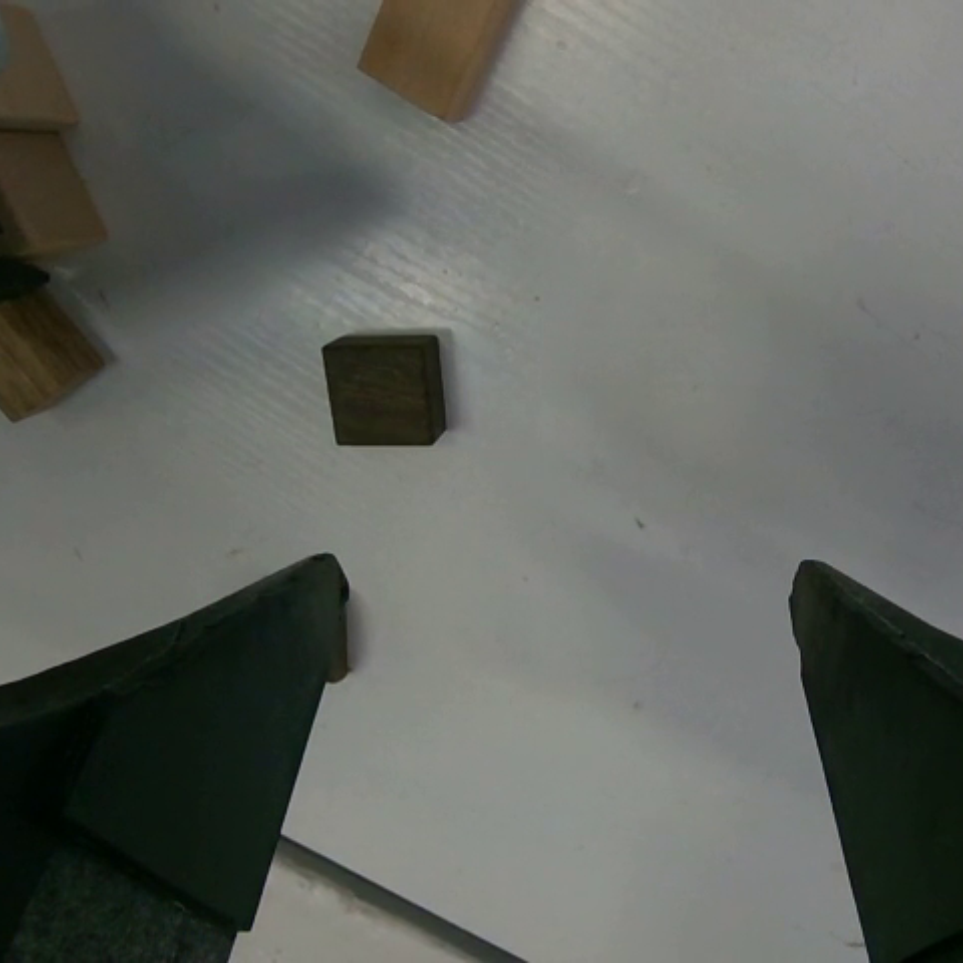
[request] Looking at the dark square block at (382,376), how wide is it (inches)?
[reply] approximately 1.3 in
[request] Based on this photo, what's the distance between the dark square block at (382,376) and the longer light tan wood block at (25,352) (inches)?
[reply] approximately 4.3 in
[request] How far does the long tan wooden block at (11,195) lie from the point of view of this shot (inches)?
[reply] approximately 7.9 in
